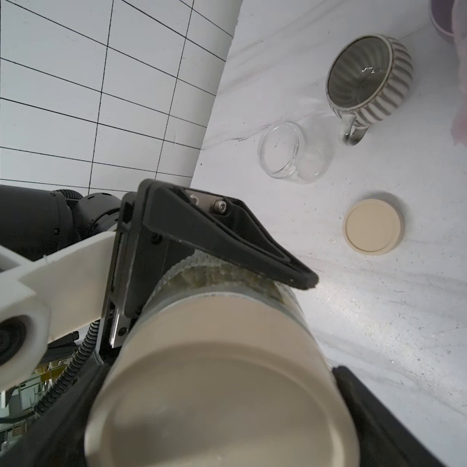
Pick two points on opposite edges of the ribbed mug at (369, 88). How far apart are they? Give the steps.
True size ≈ 10.8 cm
Edge pixels: (339, 53), (391, 114)
Size in the image = √((391 - 339)² + (114 - 53)²) = 80 px
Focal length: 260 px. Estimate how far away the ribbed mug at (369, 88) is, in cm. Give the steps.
Depth = focal length · true size / size in the image = 260 · 10.8 / 80 = 35.1 cm
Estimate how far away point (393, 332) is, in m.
0.380
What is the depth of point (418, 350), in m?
0.357
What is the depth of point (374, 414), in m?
0.072
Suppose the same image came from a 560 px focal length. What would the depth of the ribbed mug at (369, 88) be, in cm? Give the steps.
Depth = focal length · true size / size in the image = 560 · 10.8 / 80 = 75.6 cm
